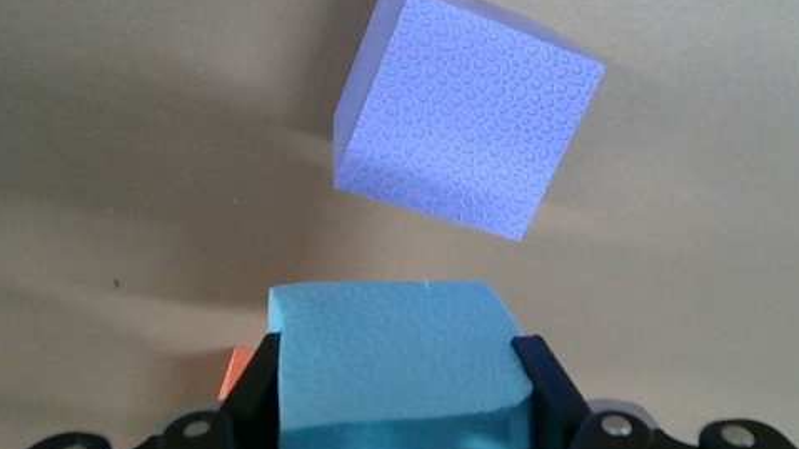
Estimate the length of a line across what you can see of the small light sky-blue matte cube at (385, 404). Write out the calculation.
Actual size ≈ 5.0 cm
Edges: (279, 404), (531, 404)
Size in the image = 531 - 279 = 252 px
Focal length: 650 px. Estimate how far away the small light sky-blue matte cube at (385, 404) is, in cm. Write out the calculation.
Depth = focal length * actual size / size in the image = 650 * 5.0 / 252 = 12.9 cm
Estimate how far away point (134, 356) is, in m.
0.25
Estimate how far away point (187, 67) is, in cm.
21.4
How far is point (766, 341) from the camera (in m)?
0.30
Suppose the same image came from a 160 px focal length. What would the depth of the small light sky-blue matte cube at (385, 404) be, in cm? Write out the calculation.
Depth = focal length * actual size / size in the image = 160 * 5.0 / 252 = 3.2 cm
